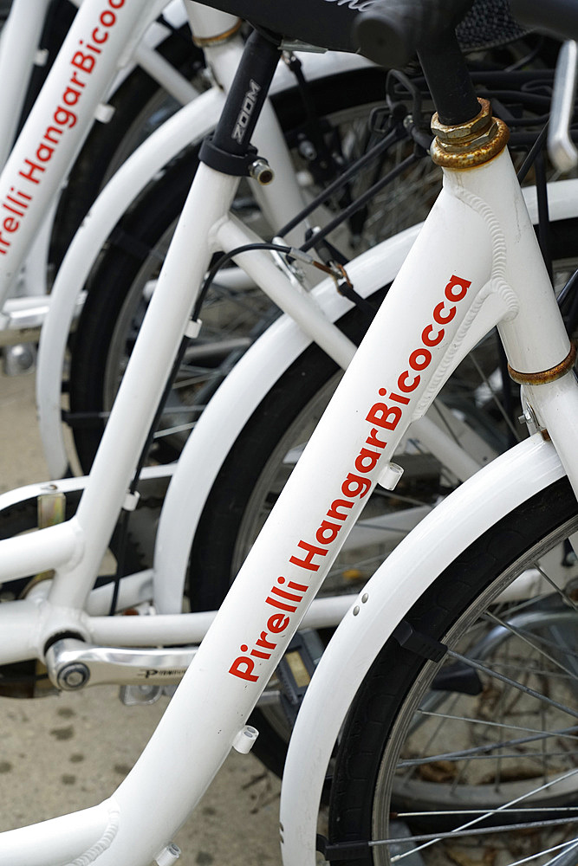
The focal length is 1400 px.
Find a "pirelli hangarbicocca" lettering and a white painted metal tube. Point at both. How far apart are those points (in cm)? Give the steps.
"pirelli hangarbicocca" lettering: pixel (350, 488), depth ~ 95.4 cm
White painted metal tube: pixel (144, 385), depth ~ 111.2 cm
Offset in the image plane ~ 17.4 cm
Depth offset = 111.2 - 95.4 = 15.8 cm
Straight-line distance = sqrt(offset in the image plane**2 + depth offset**2) = sqrt(17.4**2 + 15.8**2) = 23.5 cm
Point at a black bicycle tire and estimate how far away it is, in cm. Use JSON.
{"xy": [144, 239], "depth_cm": 139.2}
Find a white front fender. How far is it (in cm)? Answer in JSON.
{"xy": [92, 247], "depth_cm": 136.0}
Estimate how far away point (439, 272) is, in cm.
91.2
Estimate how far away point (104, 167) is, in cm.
162.5
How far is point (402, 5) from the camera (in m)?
0.795
